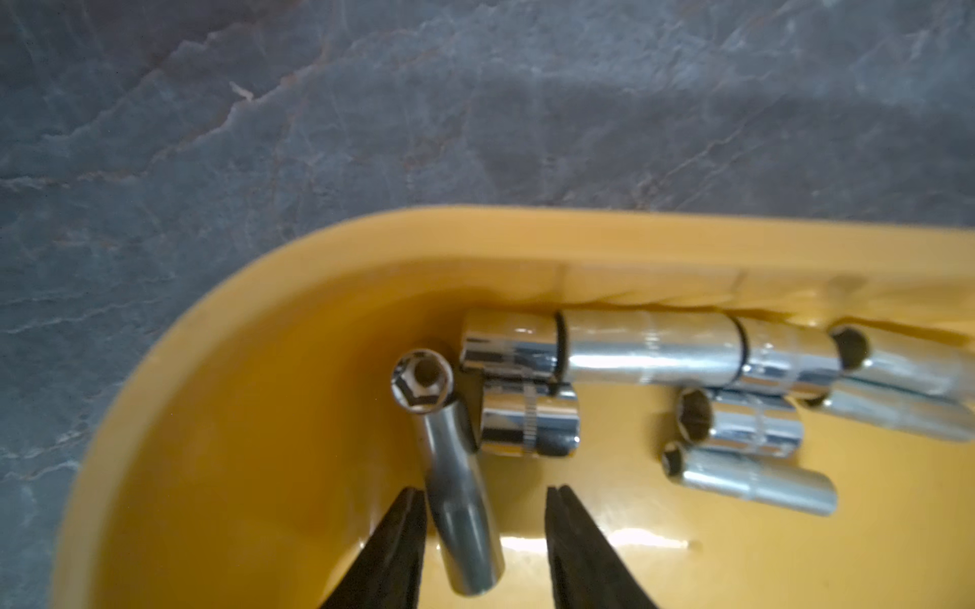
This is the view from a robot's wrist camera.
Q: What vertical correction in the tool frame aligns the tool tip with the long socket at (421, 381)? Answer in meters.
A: up by 0.034
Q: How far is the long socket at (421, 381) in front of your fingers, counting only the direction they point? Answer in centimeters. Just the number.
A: 0.6
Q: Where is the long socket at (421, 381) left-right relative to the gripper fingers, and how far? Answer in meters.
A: left by 0.016
